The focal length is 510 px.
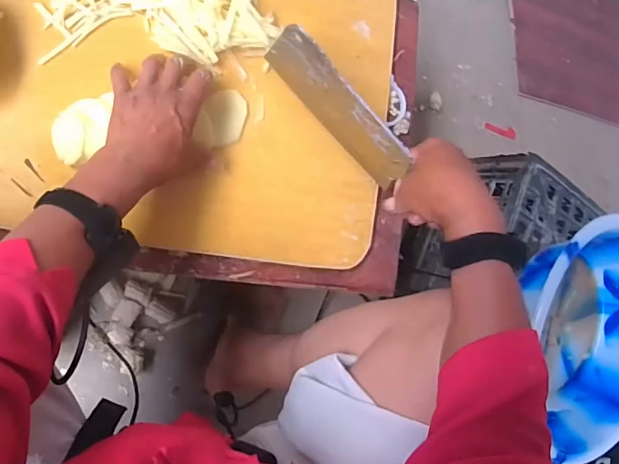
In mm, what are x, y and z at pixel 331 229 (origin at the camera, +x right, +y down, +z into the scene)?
(25, -3, 586)

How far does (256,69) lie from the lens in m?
0.55

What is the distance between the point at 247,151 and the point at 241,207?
0.06 m

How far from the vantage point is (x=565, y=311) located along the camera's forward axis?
0.78 meters

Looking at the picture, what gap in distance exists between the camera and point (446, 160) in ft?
1.37

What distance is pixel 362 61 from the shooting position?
1.956 feet

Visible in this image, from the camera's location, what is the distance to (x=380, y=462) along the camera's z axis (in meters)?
0.40

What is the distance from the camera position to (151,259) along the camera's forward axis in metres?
0.53

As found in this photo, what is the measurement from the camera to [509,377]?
1.123 ft

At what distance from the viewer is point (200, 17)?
0.50 meters

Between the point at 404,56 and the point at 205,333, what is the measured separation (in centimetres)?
52.5

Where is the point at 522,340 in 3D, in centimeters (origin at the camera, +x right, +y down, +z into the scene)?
(16.3, 7.9, 35.6)

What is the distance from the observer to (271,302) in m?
0.82

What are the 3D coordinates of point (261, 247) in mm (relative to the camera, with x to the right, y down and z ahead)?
(-52, 17, 553)
